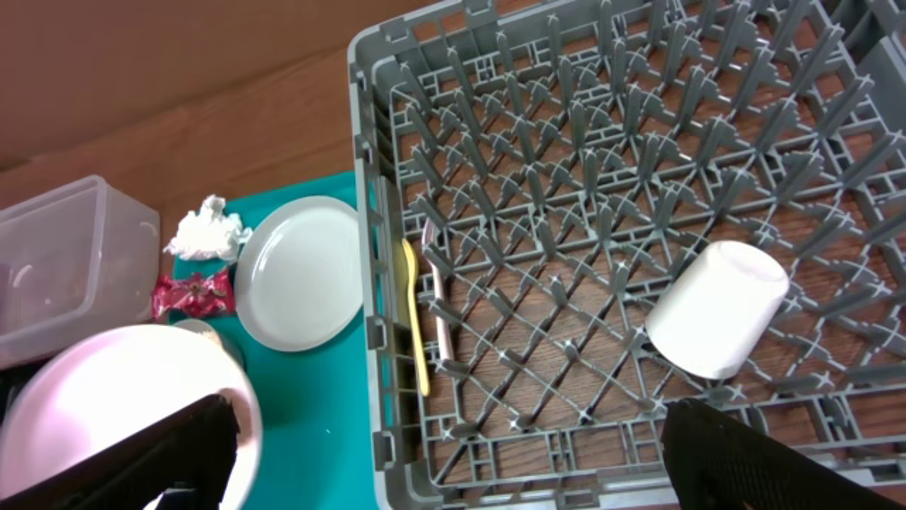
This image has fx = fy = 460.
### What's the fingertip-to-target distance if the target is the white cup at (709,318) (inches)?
12in

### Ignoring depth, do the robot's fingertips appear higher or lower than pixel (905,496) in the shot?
higher

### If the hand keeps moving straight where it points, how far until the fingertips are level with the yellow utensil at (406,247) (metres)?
0.37m

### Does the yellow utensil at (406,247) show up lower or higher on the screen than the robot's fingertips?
higher

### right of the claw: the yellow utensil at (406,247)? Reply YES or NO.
NO

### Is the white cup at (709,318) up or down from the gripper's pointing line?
down

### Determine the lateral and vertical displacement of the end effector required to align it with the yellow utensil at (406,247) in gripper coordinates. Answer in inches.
2in to the left, 5in down

